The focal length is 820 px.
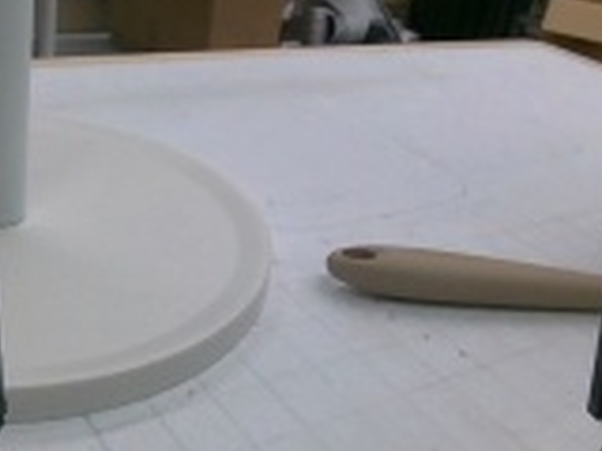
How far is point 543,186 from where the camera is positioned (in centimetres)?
46.2

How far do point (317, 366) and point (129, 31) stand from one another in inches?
95.85

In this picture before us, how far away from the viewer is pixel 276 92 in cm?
52.3

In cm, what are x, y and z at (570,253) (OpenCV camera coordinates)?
(12.2, 1.3, 38.9)

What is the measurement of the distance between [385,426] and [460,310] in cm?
8.4

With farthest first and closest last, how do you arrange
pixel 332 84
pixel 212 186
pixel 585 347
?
pixel 332 84 → pixel 212 186 → pixel 585 347

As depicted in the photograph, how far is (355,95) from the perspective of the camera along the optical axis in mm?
546

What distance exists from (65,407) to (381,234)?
18.4 centimetres

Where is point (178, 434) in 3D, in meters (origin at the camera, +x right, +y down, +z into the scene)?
(-0.035, 0.060, 0.231)

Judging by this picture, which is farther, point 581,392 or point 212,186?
point 212,186

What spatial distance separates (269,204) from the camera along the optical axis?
37.7 centimetres

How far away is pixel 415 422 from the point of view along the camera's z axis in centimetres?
25.8

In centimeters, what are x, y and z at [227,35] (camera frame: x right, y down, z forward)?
(-21.4, -54.3, 233.3)

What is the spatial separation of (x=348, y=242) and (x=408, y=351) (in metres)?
0.078

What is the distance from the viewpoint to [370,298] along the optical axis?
0.318 meters

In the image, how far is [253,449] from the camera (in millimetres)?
233

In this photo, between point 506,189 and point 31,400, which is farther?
point 506,189

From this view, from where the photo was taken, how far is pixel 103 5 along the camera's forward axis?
260.8 cm

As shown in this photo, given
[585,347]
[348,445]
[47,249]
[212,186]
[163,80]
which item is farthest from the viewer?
[163,80]

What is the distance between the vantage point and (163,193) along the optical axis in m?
0.343

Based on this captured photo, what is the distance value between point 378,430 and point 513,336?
0.287 feet

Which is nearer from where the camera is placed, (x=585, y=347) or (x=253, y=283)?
(x=253, y=283)

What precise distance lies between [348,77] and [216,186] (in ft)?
0.812
